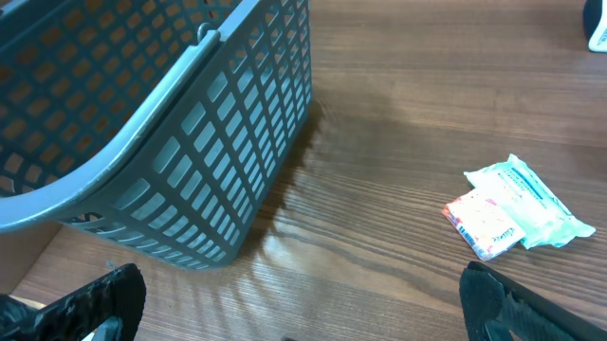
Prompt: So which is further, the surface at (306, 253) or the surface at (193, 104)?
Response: surface at (306, 253)

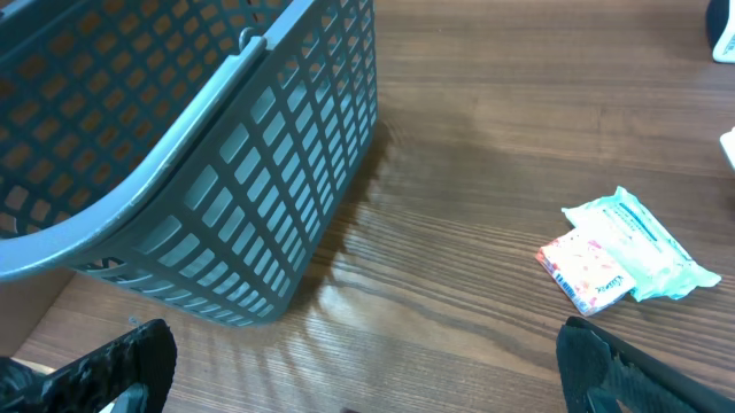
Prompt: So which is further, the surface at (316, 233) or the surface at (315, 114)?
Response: surface at (316, 233)

